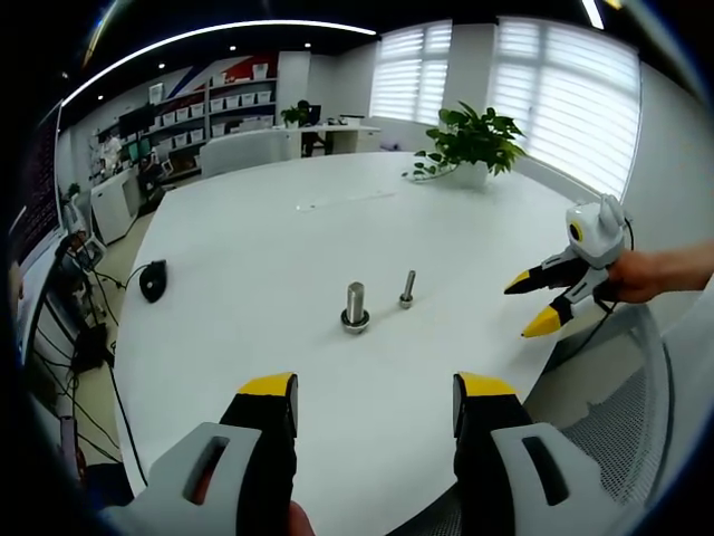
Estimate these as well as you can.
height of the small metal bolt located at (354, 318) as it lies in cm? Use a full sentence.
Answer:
The small metal bolt located at (354, 318) rises 6.8 cm from the tabletop.
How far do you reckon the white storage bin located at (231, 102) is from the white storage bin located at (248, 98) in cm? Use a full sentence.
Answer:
The white storage bin located at (231, 102) and the white storage bin located at (248, 98) sit about 31.0 cm from each other.
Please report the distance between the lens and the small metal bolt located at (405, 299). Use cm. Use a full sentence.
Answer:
Measured from the camera, the small metal bolt located at (405, 299) is 33.3 cm away.
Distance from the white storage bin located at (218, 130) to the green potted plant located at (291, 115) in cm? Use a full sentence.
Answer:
In the real scene, the green potted plant located at (291, 115) and the white storage bin located at (218, 130) are separated by 180.6 cm, point to point.
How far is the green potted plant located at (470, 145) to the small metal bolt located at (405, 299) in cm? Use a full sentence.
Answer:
Going straight from the green potted plant located at (470, 145) to the small metal bolt located at (405, 299) covers 78.2 cm.
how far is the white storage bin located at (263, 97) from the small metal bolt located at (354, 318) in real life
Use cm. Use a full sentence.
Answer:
In the real scene, the small metal bolt located at (354, 318) and the white storage bin located at (263, 97) are separated by 459.9 cm, point to point.
